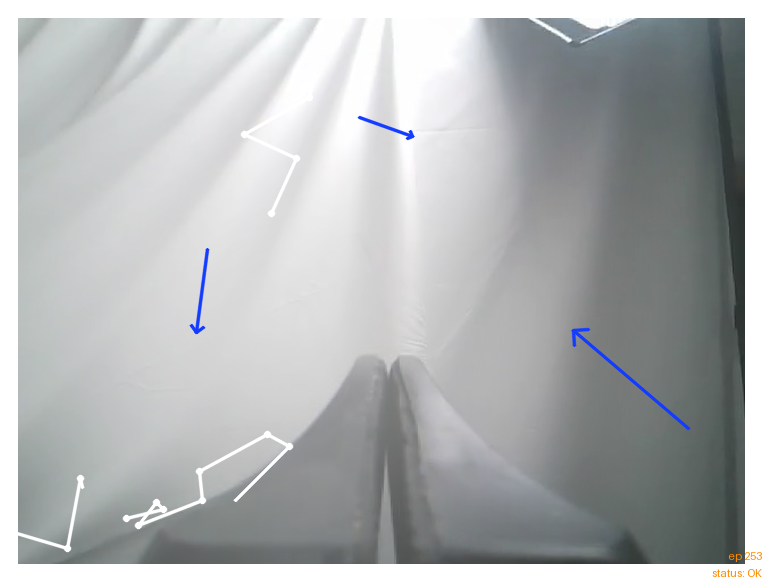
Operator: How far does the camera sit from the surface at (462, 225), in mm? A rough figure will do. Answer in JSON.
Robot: {"answer_mm": 957}
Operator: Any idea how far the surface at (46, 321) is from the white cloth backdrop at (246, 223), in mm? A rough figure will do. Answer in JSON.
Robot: {"answer_mm": 342}
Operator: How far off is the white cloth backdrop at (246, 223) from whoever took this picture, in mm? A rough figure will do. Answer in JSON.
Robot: {"answer_mm": 933}
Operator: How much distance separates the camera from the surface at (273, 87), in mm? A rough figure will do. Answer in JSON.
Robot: {"answer_mm": 964}
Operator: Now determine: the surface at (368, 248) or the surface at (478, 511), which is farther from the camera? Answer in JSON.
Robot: {"answer": "surface at (368, 248)"}
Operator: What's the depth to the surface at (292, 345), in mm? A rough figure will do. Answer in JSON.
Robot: {"answer_mm": 896}
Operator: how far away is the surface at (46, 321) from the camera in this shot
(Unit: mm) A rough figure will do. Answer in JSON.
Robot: {"answer_mm": 885}
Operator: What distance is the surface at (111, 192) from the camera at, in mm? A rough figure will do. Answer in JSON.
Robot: {"answer_mm": 916}
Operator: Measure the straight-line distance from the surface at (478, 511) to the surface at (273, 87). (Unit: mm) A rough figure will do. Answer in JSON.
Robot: {"answer_mm": 984}
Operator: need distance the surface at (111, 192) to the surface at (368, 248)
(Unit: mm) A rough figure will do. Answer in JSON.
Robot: {"answer_mm": 426}
